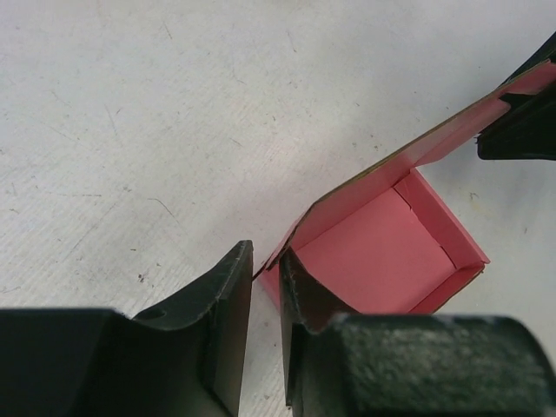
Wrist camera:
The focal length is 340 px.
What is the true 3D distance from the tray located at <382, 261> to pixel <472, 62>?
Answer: 8.8 inches
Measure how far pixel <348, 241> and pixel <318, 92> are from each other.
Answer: 4.9 inches
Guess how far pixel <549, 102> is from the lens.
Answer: 5.9 inches
